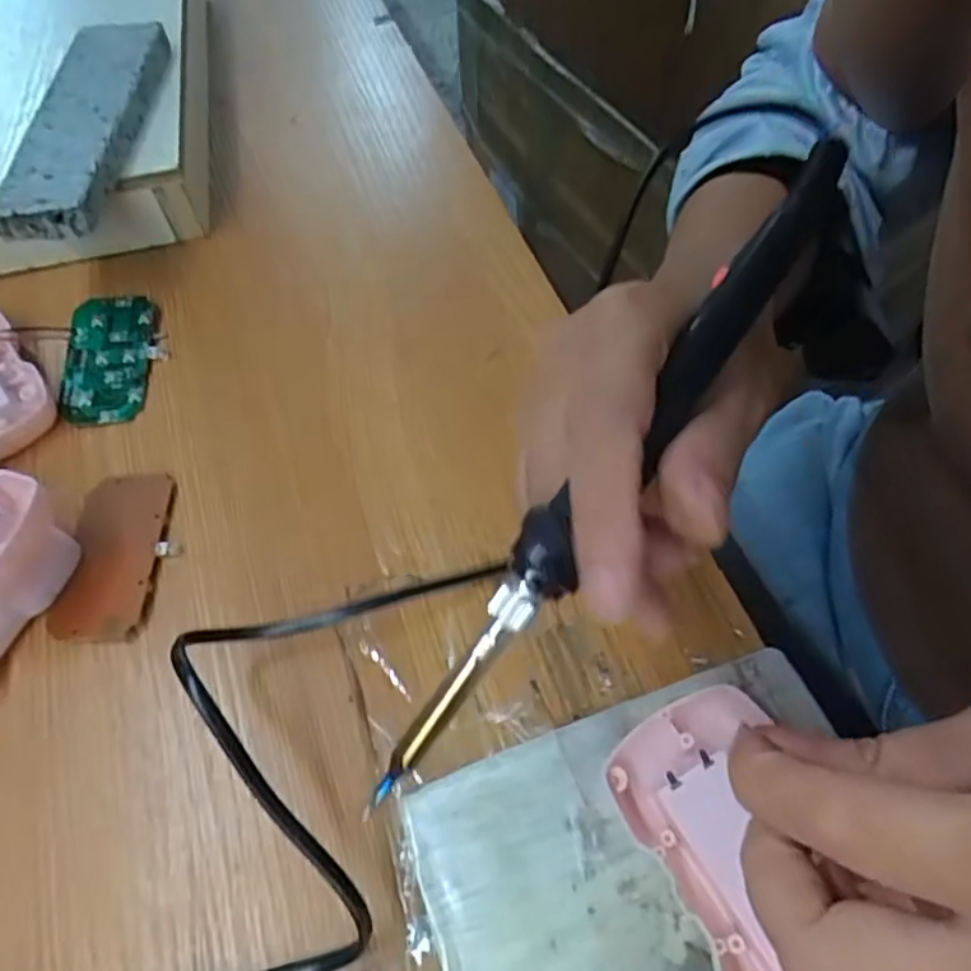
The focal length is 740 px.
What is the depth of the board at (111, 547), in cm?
29.9
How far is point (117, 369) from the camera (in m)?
0.349
